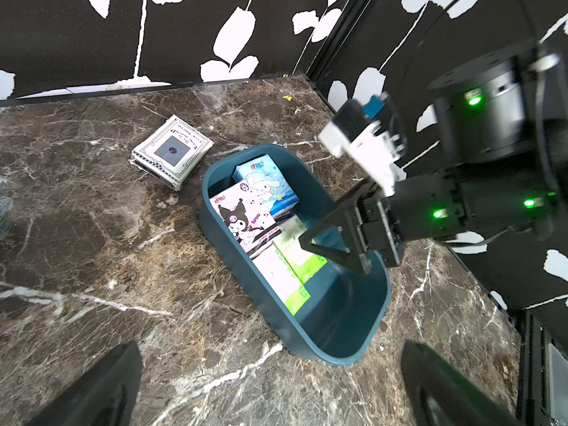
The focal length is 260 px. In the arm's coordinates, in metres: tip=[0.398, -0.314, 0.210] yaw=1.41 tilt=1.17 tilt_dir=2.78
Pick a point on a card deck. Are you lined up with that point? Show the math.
Card deck: at (172, 152)
Where the gripper would land if it went straight down: (181, 395)
Error right in the image ≈ -0.068 m
Error up in the image ≈ 0.237 m
Image right, in the arm's axes = (cos(yaw), sin(yaw)) = (cos(1.41), sin(1.41)) = (0.160, 0.987)
Image up, in the arm's axes = (-sin(yaw), cos(yaw)) = (-0.987, 0.160)
Move = error right × image right + error up × image up = -0.068 × (0.160, 0.987) + 0.237 × (-0.987, 0.160) = (-0.245, -0.029) m
Target = tip + move = (0.398, -0.314) + (-0.245, -0.029) = (0.153, -0.343) m
Distance to move = √((-0.245)² + (-0.029)²) = 0.247 m
Lined up (within 0.02 m)? 0.247 ≥ 0.02, so no
